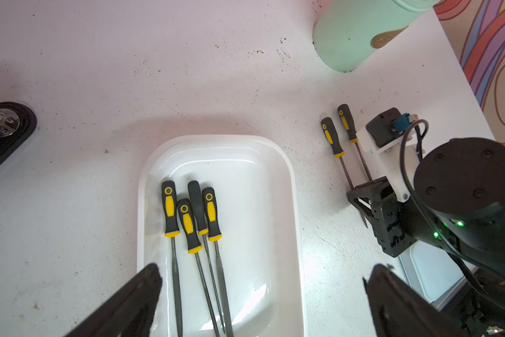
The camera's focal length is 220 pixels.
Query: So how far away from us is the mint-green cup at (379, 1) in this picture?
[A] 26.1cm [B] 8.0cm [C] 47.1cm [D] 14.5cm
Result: [A] 26.1cm
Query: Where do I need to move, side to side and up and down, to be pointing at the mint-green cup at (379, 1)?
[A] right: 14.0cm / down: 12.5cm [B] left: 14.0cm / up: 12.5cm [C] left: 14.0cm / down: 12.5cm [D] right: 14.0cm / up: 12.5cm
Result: [D] right: 14.0cm / up: 12.5cm
